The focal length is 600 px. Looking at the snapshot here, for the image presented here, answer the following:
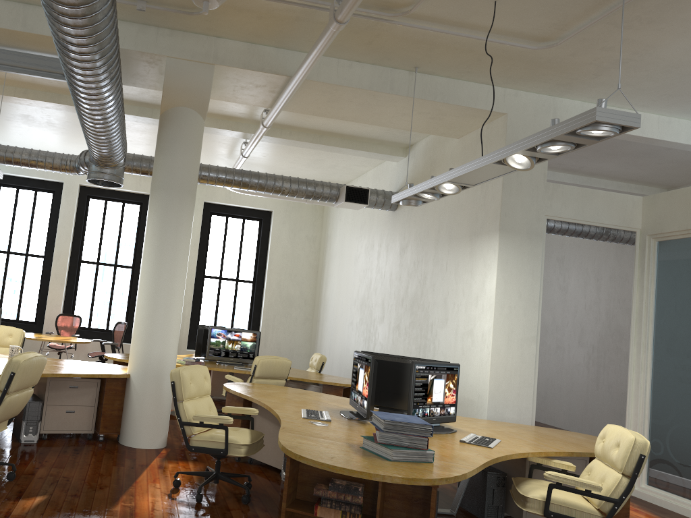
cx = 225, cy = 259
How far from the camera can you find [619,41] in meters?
5.61

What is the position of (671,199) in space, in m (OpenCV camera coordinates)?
(4.95, -0.66, 6.64)

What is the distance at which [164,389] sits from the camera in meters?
6.41

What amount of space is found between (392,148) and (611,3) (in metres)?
4.53

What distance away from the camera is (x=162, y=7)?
19.3 ft

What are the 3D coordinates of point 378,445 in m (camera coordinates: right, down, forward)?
(0.94, 1.14, 3.67)

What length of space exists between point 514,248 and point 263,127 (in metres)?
3.42

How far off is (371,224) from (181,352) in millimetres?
5010

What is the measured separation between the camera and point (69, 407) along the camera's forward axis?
6292 millimetres

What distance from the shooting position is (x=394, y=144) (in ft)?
30.8

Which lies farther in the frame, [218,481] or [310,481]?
[218,481]

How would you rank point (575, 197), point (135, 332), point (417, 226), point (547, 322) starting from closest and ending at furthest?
point (135, 332) → point (575, 197) → point (417, 226) → point (547, 322)

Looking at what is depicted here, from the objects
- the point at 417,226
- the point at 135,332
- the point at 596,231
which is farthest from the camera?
the point at 596,231

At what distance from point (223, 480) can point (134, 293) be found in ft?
27.8

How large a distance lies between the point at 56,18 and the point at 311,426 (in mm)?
3407

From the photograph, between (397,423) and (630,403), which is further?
(630,403)

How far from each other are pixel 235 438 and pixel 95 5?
3331 mm

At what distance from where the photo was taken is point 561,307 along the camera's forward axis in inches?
486

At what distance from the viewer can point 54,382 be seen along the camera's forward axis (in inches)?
245

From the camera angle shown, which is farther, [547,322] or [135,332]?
[547,322]

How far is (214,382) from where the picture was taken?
34.1 feet

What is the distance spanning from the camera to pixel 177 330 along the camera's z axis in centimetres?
654

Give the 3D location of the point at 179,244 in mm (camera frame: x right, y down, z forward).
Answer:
(-510, -158, 6525)
